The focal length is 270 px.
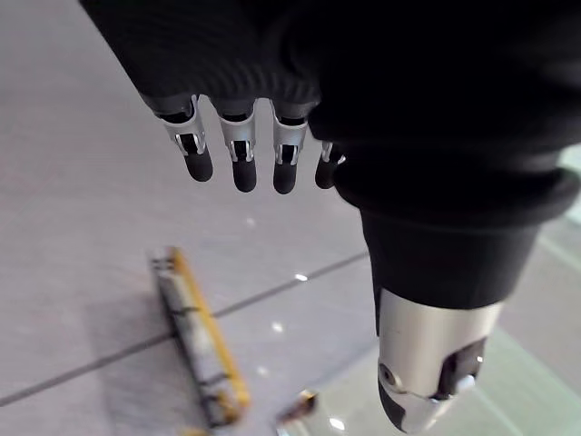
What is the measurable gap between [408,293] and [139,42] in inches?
3.79

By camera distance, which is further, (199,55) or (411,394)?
(411,394)

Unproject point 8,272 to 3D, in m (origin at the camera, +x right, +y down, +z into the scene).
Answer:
(-0.555, 0.088, 0.516)

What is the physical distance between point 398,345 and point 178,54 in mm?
119

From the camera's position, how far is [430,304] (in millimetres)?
89

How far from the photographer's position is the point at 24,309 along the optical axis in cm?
47.3

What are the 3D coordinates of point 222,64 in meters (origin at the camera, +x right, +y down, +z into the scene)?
(-0.018, -0.038, 0.064)

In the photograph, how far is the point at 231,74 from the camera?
0.067 metres

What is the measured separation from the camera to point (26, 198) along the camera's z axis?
654 mm

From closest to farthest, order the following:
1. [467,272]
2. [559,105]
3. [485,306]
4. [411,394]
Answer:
1. [559,105]
2. [467,272]
3. [485,306]
4. [411,394]

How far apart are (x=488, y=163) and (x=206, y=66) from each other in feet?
0.208

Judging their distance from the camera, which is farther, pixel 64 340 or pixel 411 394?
pixel 64 340

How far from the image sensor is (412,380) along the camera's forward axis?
0.116m

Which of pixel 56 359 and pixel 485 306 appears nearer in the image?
pixel 485 306

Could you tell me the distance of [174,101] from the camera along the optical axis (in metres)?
0.075

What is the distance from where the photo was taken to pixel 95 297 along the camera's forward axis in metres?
0.512

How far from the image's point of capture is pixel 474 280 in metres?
0.076

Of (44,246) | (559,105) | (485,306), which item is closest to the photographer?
(559,105)

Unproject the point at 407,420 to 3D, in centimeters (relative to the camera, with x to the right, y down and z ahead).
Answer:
(5.3, 9.5, 13.4)

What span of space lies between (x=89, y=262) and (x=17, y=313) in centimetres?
13.5

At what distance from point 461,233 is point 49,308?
65.4 centimetres

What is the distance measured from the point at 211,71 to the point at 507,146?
64 mm

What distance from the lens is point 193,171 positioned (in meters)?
0.185
